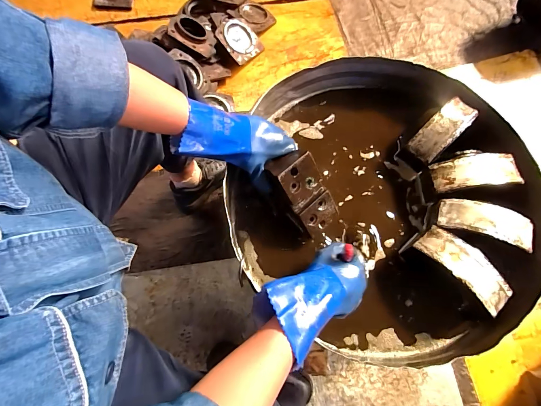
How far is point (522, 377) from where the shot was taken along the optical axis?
30.90 inches

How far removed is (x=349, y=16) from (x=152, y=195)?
1119 mm

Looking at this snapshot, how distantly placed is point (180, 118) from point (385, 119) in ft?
1.513

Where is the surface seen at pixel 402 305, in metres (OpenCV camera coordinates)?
(0.247, 0.191, 0.528)

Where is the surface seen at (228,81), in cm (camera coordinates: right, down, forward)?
(-15.6, -45.9, 110.5)

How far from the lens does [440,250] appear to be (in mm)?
484

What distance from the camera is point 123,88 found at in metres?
0.308

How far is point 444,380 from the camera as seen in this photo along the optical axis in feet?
2.425

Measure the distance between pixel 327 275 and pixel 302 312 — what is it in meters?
0.070

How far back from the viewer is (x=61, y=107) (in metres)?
0.282

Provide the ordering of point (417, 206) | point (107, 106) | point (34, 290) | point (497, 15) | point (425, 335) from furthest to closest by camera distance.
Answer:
point (497, 15)
point (417, 206)
point (425, 335)
point (107, 106)
point (34, 290)

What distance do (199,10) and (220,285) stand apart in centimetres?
111.1

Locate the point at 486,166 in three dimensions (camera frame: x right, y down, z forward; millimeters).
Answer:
(408, -69, 531)

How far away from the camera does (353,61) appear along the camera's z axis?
612 mm

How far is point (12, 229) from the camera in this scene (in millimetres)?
219

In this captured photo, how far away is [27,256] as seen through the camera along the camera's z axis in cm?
22.5

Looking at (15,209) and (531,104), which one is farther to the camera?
(531,104)

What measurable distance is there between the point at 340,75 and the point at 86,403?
2.224 feet

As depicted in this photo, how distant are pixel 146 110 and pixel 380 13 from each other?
1.304m

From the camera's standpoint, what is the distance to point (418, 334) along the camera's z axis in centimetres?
51.4

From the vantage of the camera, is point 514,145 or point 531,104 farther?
point 531,104

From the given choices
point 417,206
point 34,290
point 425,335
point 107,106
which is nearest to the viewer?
point 34,290

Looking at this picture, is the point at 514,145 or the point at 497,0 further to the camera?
the point at 497,0
